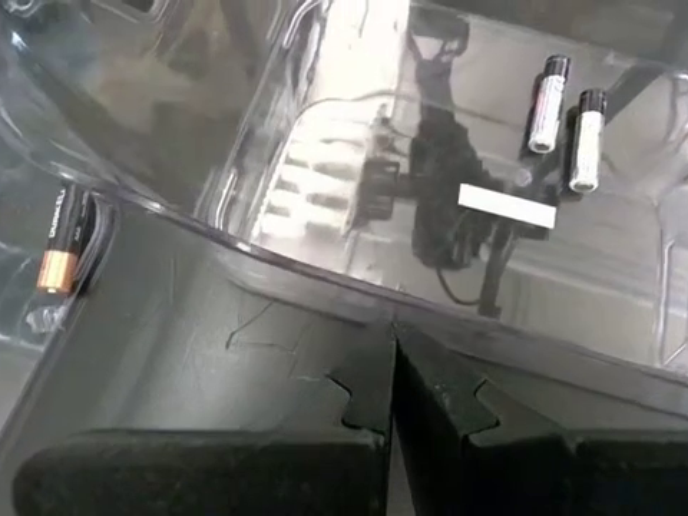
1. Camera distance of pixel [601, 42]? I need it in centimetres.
22.8
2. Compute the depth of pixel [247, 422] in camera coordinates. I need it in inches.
6.6
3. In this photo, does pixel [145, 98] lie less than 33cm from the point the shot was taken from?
Yep
